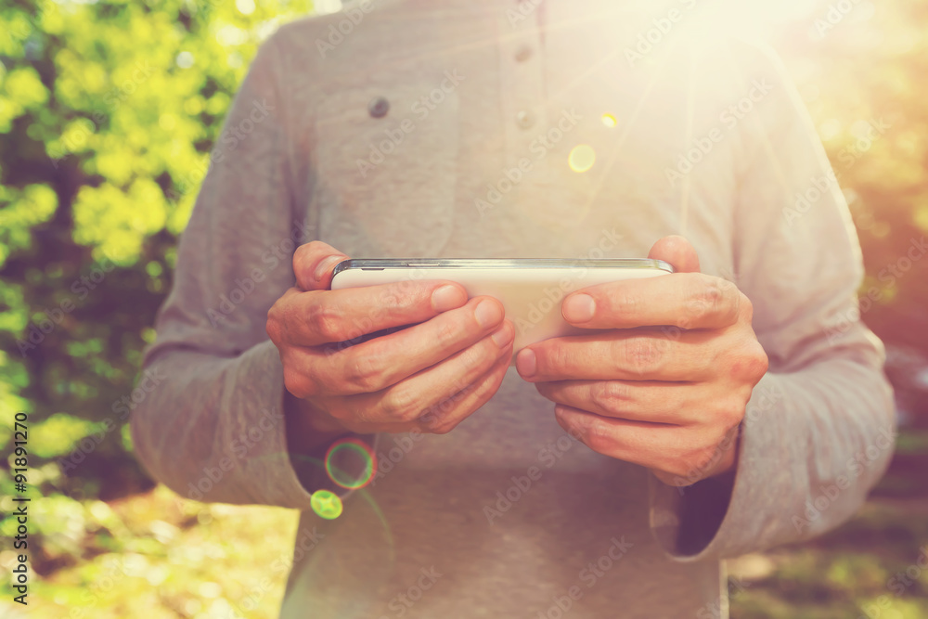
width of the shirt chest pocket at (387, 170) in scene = 9.8cm
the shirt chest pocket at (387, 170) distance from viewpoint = 40.8cm
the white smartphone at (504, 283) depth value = 26.2cm
